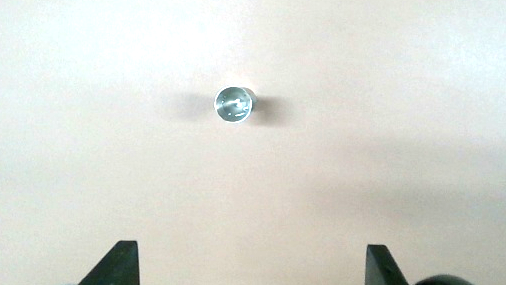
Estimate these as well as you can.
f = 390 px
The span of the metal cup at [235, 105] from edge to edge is 0.06 m.
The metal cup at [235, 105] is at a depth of 0.56 m.
